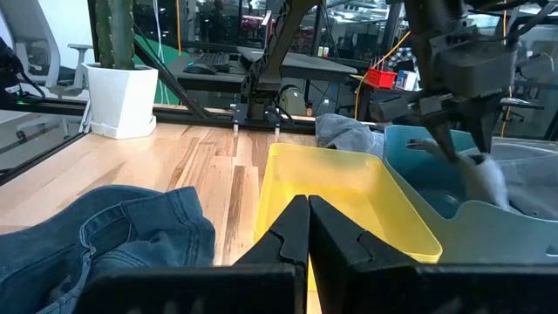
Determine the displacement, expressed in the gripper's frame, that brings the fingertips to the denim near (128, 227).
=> Left: 0.180 m, down: 0.124 m, forward: 0.164 m.
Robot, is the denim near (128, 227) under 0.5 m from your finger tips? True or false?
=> True.
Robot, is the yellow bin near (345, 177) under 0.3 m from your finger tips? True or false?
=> False.
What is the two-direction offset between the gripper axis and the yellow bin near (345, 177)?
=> Right: 0.099 m, down: 0.153 m.
